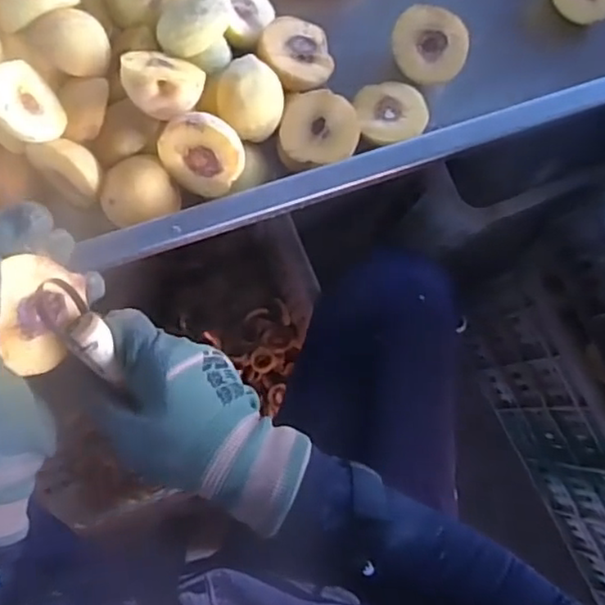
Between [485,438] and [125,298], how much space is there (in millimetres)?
547

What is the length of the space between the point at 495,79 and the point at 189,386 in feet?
1.410

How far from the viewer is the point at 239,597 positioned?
42.5cm

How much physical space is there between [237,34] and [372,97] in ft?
0.395

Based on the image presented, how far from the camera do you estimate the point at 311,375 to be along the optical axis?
20.26 inches

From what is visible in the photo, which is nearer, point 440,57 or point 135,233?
point 135,233

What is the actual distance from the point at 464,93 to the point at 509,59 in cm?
5.3

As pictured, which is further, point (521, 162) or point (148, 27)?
point (521, 162)

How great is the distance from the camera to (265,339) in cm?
76.1

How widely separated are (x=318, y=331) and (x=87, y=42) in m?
0.284

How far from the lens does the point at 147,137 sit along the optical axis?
472 millimetres

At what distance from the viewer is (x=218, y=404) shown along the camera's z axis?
0.332 metres

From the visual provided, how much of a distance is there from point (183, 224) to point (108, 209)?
0.210 ft

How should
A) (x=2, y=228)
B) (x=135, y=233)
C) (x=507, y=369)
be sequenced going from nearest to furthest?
(x=2, y=228)
(x=135, y=233)
(x=507, y=369)

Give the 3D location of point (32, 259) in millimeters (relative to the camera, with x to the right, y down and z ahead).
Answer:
(-139, -22, 315)

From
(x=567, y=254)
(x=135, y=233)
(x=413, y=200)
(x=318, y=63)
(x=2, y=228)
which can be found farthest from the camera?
(x=413, y=200)

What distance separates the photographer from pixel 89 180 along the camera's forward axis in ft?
1.521

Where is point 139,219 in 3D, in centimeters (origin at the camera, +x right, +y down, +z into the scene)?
(-12.4, -6.2, 47.0)

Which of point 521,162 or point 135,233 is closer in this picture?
point 135,233

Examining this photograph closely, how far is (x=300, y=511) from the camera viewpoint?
326 mm

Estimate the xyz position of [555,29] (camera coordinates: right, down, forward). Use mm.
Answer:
(227, -246, 604)

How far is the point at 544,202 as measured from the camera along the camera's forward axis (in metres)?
0.660

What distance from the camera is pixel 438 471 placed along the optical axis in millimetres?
492
